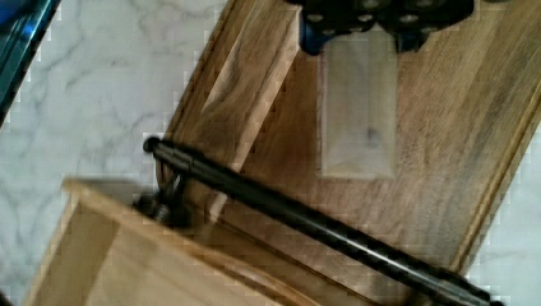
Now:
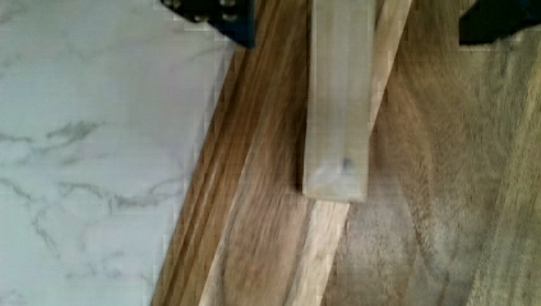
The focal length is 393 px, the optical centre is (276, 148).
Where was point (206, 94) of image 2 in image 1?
out of view
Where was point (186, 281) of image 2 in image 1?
[218, 54]
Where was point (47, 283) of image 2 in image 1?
[141, 56]
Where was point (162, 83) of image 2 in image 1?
out of view
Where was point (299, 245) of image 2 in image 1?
[281, 40]
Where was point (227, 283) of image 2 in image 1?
[239, 57]
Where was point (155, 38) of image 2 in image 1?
out of view
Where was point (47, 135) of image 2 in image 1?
out of view
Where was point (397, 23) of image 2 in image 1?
out of view
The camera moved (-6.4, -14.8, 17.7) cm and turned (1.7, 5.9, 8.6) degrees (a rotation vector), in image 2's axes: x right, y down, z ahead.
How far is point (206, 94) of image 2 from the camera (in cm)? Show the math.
Match in image 1: out of view, so can't triangulate
Depth by eye ≈ 24.9 cm
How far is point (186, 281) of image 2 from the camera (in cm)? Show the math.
Match in image 1: (218, 54)
Lens distortion: small
Without the rotation = (218, 54) rotated by (-1.7, -5.9, -8.6) degrees = (164, 77)
Shift in y = 77 - 281 = -204 px
Pixels from centre = 77 - 148 = -71 px
Depth = (focal length × move down - pixels from centre × move ahead) / shift = (393 × (-14.8) - (-71) × 17.7) / (-204) = (-5816.4 - (-1256.7)) / (-204) = -4559.7 / (-204) = 22.4 cm
